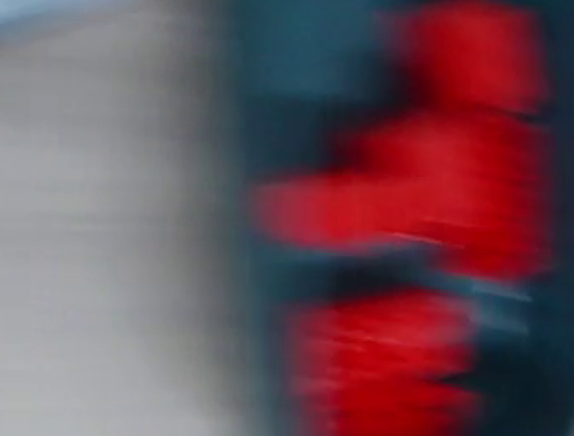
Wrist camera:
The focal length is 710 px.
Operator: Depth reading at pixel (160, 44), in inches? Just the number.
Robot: 9.1
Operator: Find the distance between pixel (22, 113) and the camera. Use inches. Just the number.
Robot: 8.3
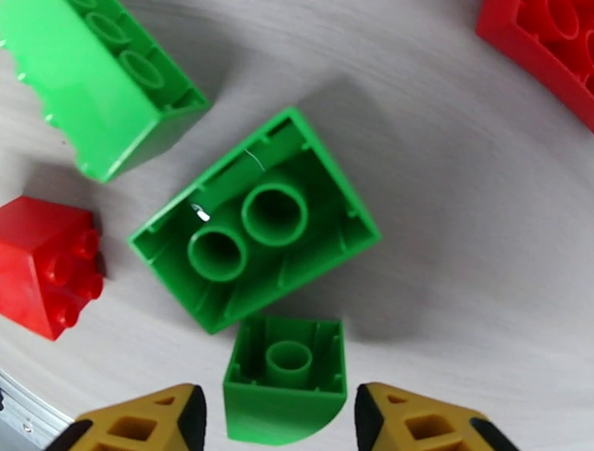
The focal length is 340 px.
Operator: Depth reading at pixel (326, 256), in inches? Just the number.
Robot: 2.8
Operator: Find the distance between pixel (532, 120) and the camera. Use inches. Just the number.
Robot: 3.0
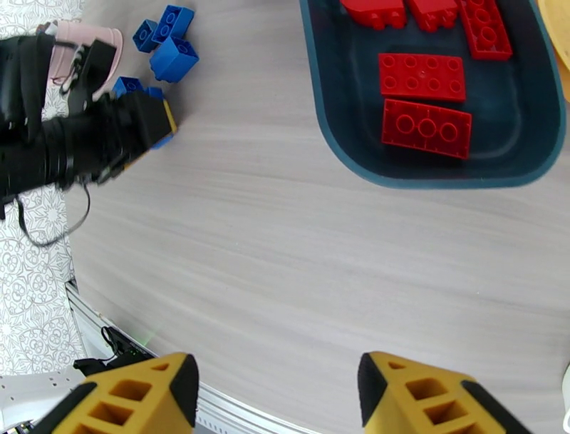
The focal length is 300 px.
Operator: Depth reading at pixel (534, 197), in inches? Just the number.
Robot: 6.5
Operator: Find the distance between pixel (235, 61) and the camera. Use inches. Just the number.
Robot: 10.0
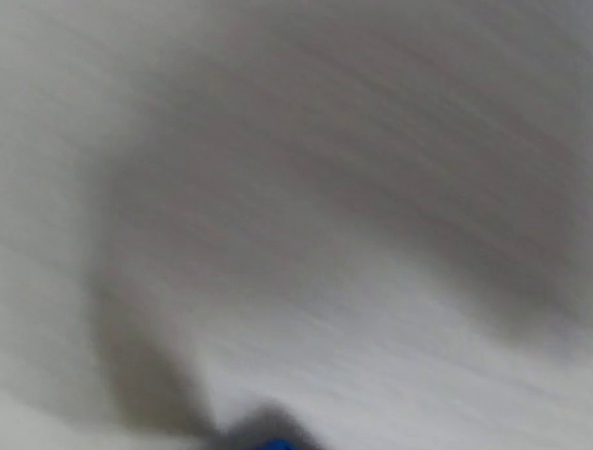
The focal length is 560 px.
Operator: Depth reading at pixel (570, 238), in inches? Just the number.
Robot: 3.6
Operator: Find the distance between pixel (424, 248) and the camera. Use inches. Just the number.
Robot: 3.5
